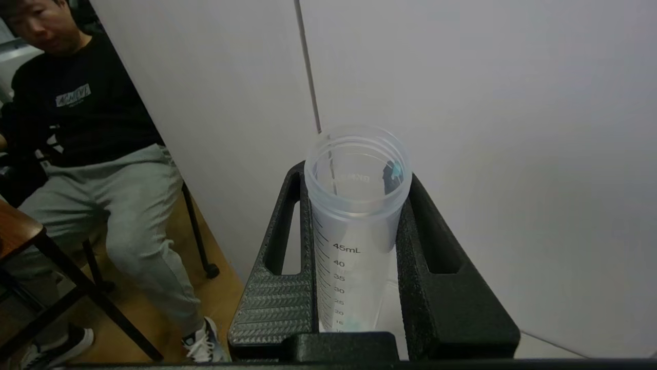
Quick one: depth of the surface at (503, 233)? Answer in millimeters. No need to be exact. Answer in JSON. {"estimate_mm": 375}
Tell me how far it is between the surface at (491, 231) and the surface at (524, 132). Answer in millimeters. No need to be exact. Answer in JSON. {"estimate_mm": 135}
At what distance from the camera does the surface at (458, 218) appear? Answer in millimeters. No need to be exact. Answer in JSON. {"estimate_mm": 400}
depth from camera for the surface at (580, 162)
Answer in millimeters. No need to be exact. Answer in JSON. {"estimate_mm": 286}
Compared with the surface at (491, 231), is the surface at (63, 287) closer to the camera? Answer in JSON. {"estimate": false}
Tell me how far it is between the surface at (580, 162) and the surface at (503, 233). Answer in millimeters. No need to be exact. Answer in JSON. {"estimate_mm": 119}
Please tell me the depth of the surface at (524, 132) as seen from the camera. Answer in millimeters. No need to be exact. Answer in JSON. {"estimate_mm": 297}
